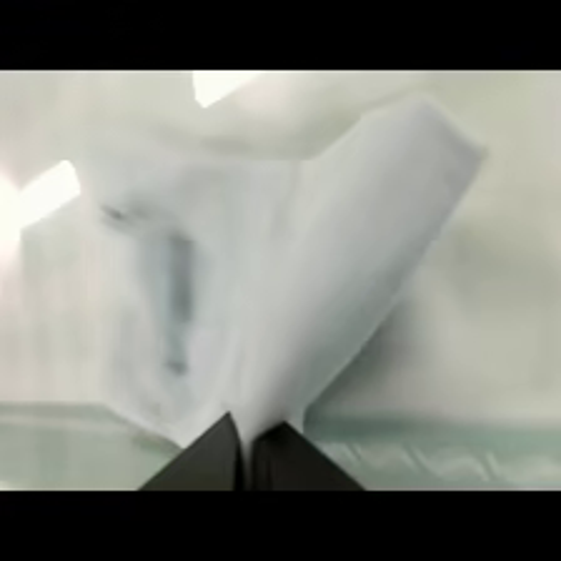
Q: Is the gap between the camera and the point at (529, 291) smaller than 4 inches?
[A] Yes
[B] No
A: B
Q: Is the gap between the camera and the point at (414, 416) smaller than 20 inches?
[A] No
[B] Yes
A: B
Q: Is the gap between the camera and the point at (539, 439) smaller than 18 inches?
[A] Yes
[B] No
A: A
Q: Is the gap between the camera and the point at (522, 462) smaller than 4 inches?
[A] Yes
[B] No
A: B
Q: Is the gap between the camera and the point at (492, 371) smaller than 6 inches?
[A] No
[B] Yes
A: A
